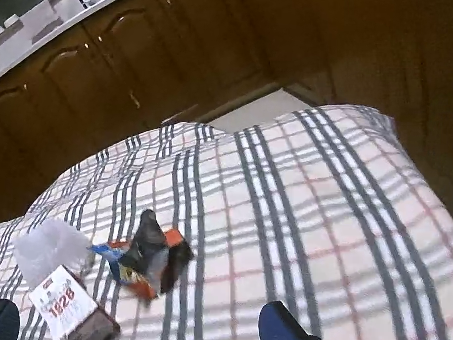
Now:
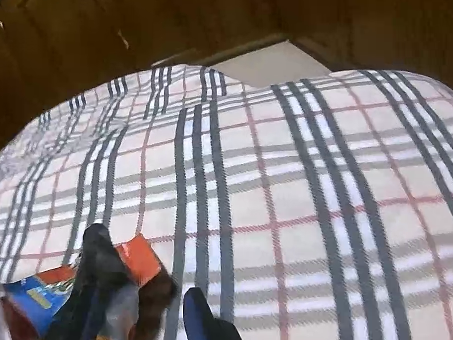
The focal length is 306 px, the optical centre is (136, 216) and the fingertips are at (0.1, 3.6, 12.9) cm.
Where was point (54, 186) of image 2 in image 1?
[96, 206]
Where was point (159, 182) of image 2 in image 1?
[164, 196]
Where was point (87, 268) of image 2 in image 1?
[138, 240]
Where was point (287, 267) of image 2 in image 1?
[233, 226]
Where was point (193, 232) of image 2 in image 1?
[183, 218]
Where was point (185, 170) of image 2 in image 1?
[178, 187]
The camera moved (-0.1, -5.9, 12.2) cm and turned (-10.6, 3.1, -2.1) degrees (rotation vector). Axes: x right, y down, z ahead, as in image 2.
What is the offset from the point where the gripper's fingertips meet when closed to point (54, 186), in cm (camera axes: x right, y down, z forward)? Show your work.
In image 1: (96, 206)
Lens distortion: small
Without the rotation = (96, 206) rotated by (10.6, -3.1, 2.1) degrees = (79, 146)
Parallax in y = 146 − 186 = -40 px
Pixels from centre = 146 − 216 = -70 px
Depth = (focal length × move down − pixels from centre × move ahead) / parallax = (306 × (-5.9) − (-70) × 12.2) / (-40) = (-1805.4 − (-854)) / (-40) = -951.4 / (-40) = 23.8 cm
Right of the camera ≈ -6.6 cm
Down from the camera ≈ -2.4 cm
From the fingertips = (right, down, depth) − fingertips = (-6.6, -2.4, 23.8) − (0.1, 3.6, 12.9) = (-6.7, -6.0, 10.9) cm
Is that point where the fingertips would close? no
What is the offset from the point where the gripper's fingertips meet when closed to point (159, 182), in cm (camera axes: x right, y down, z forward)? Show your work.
In image 1: (164, 196)
Lens distortion: small
Without the rotation = (164, 196) rotated by (10.6, -3.1, 2.1) degrees = (150, 139)
Parallax in y = 139 − 182 = -43 px
Pixels from centre = 139 − 216 = -77 px
Depth = (focal length × move down − pixels from centre × move ahead) / parallax = (306 × (-5.9) − (-77) × 12.2) / (-43) = (-1805.4 − (-939.4)) / (-43) = -866 / (-43) = 20.1 cm
Right of the camera = (x − centre x) × depth / focal length = (159 − 136) × 20.1 / 306 = 1.5 cm
Down from the camera = (y − centre y) × depth / focal length = (182 − 216) × 20.1 / 306 = -2.2 cm
From the fingertips = (right, down, depth) − fingertips = (1.5, -2.2, 20.1) − (0.1, 3.6, 12.9) = (1.4, -5.8, 7.2) cm
Is that point where the fingertips would close? no
